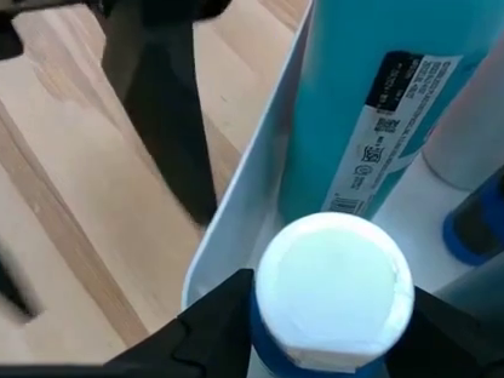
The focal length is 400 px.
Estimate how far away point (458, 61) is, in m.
0.095
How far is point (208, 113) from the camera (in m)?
0.225
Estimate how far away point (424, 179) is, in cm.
21.8
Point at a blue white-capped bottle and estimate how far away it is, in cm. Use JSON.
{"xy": [332, 297], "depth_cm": 6.6}
